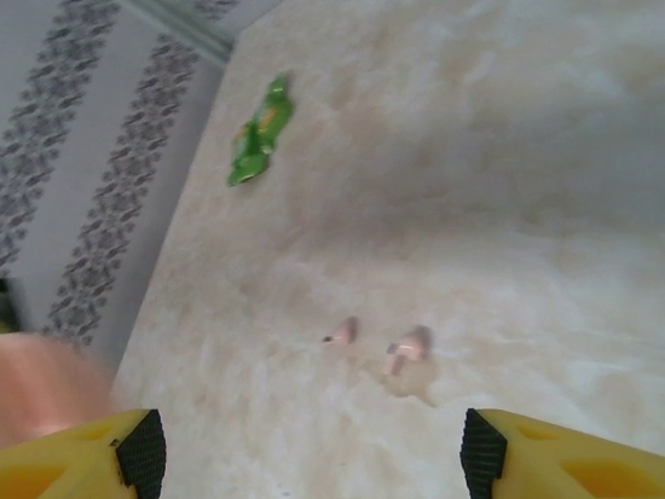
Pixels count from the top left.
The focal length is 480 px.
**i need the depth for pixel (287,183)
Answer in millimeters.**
approximately 466 mm

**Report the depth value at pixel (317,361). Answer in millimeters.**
approximately 342 mm

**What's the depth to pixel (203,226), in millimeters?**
approximately 595 mm

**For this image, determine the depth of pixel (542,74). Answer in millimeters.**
approximately 278 mm

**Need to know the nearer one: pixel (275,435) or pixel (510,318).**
pixel (510,318)

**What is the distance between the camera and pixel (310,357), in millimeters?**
approximately 350 mm

